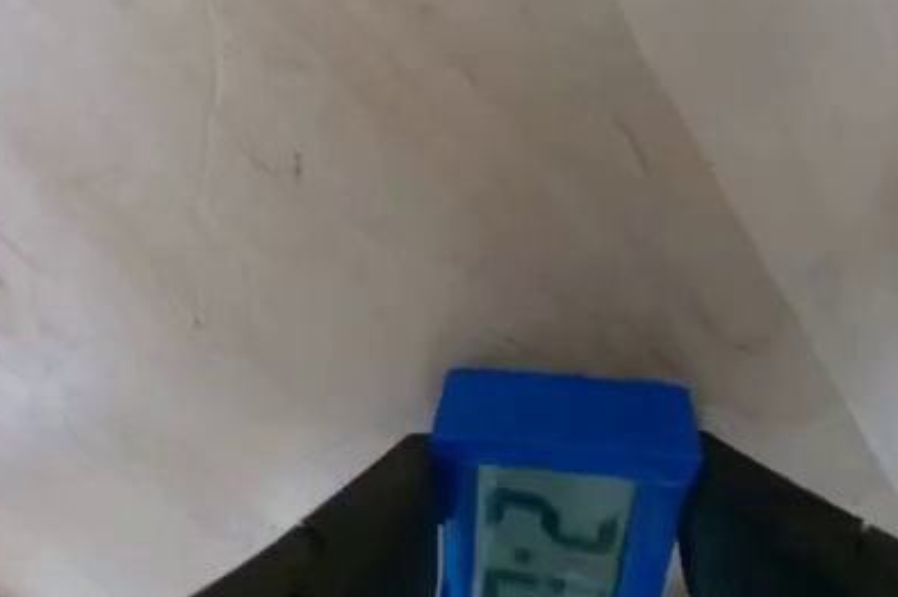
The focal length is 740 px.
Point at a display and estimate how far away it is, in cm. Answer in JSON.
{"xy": [552, 513], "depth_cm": 10.0}
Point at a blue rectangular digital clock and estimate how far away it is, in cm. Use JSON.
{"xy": [566, 450], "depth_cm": 9.3}
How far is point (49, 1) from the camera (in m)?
0.088
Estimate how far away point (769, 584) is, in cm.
7.5
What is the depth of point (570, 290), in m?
0.099
